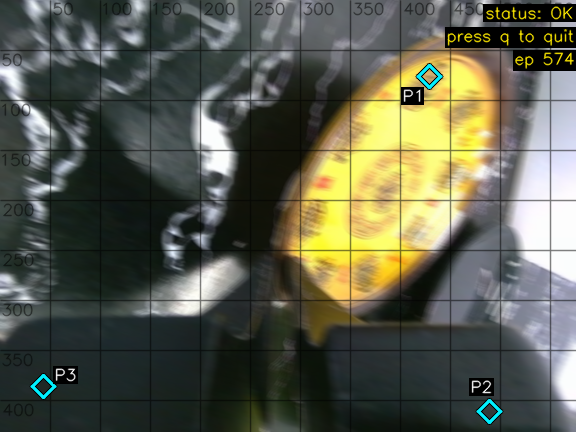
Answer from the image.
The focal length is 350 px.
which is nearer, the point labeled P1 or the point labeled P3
The point labeled P3
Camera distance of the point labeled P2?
3.0 cm
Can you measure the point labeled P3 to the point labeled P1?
16.5 cm
